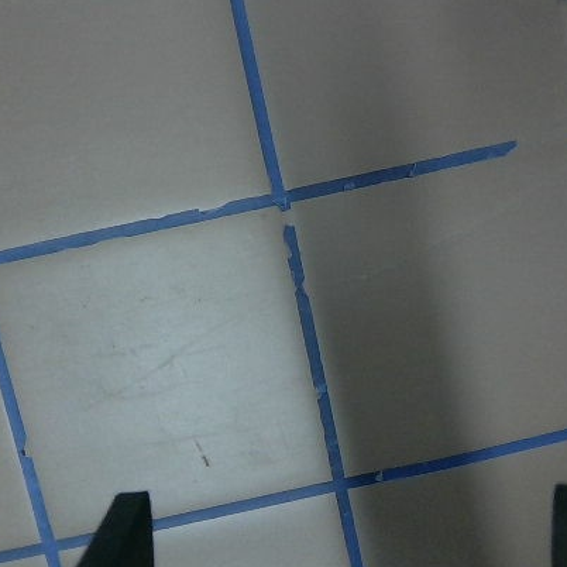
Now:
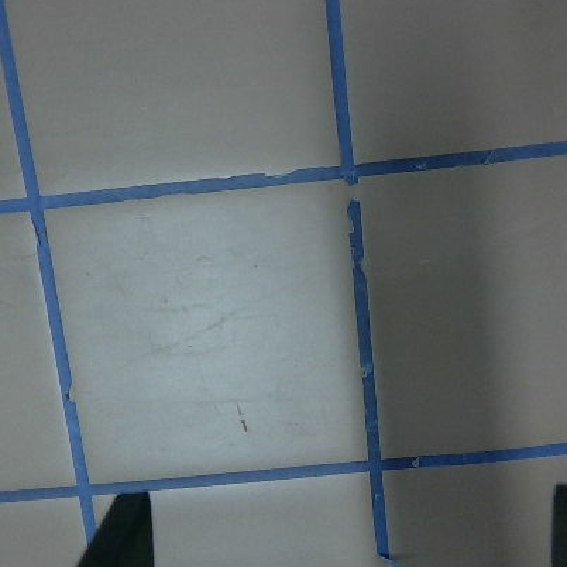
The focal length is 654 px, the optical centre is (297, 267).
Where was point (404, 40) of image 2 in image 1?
[317, 67]
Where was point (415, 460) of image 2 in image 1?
[378, 474]
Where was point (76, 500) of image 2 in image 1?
[43, 557]
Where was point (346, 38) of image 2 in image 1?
[262, 71]
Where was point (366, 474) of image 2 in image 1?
[332, 495]
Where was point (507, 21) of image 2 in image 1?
[413, 40]
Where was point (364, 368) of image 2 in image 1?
[318, 389]
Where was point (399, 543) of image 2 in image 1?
[373, 560]
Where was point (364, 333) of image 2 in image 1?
[314, 354]
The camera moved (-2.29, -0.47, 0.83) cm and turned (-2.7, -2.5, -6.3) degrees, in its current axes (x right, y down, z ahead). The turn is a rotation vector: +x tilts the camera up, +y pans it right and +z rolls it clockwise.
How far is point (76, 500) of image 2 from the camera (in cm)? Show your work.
In image 1: (43, 557)
Lens distortion: small
Corrected for the turn = (43, 557) rotated by (2.7, 2.5, 6.3) degrees = (52, 490)
Shift in x = 52 - 76 = -24 px
Pixels from centre = 52 - 297 = -245 px
Depth = (focal length · move right - pixels from centre · move ahead) / shift = (654 · (-2.29) - (-245) · 0.83) / (-24) = (-1497.66 - (-203.35)) / (-24) = -1294.31 / (-24) = 53.9 cm
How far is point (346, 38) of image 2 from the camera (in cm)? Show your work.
In image 1: (262, 71)
Lens distortion: small
Corrected for the turn = (262, 71) rotated by (2.7, 2.5, 6.3) degrees = (314, 36)
Shift in x = 314 - 346 = -32 px
Pixels from centre = 314 - 297 = 17 px
Depth = (focal length · move right - pixels from centre · move ahead) / shift = (654 · (-2.29) - 17 · 0.83) / (-32) = (-1497.66 - 14.11) / (-32) = -1511.77 / (-32) = 47.2 cm
